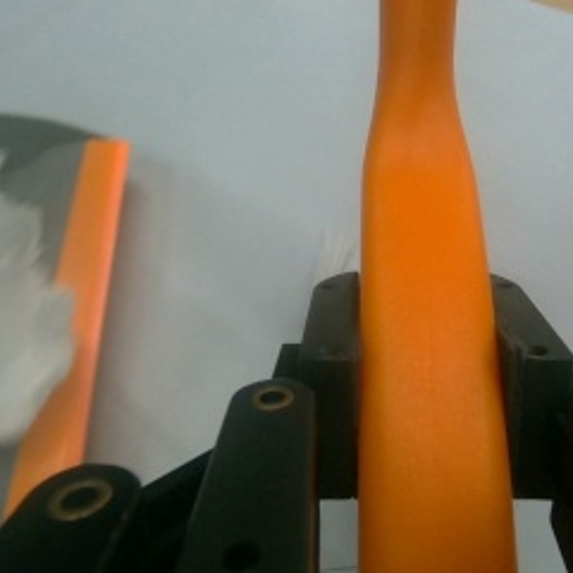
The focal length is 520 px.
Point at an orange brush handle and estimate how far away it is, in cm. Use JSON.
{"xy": [435, 483], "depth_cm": 7.4}
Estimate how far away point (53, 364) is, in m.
0.17
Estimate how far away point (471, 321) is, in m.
0.09
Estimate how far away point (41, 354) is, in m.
0.17
